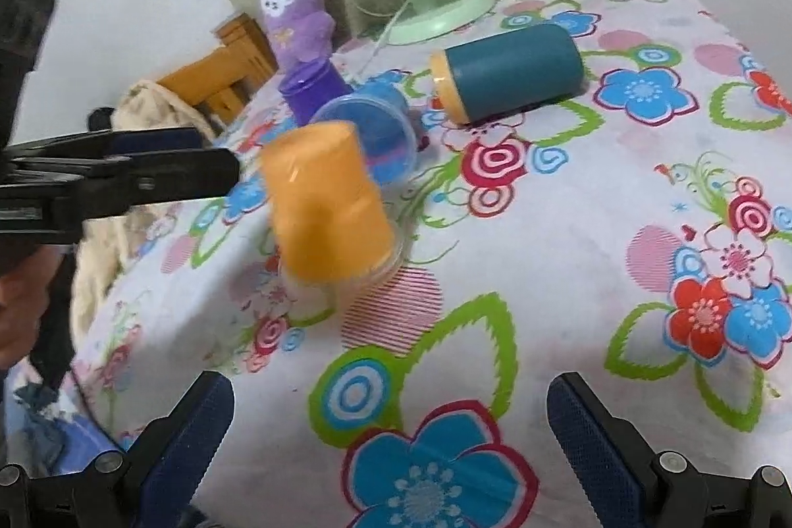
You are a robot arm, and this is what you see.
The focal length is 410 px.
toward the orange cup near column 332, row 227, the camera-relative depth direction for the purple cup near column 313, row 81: closer
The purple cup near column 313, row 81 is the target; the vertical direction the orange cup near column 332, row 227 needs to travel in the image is up.
